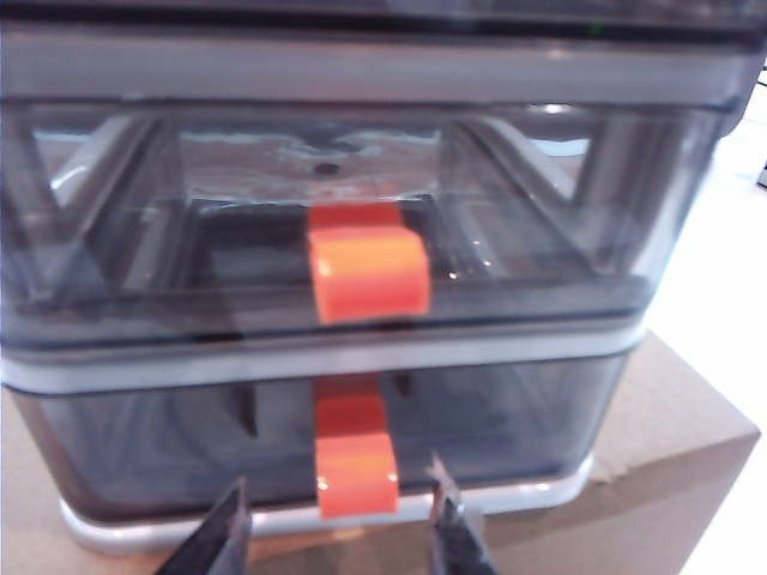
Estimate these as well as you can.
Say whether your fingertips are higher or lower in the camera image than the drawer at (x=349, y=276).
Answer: lower
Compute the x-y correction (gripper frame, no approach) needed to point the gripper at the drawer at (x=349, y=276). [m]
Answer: 0.003 m to the right, 0.042 m up
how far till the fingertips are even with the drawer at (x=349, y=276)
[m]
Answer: 0.006 m
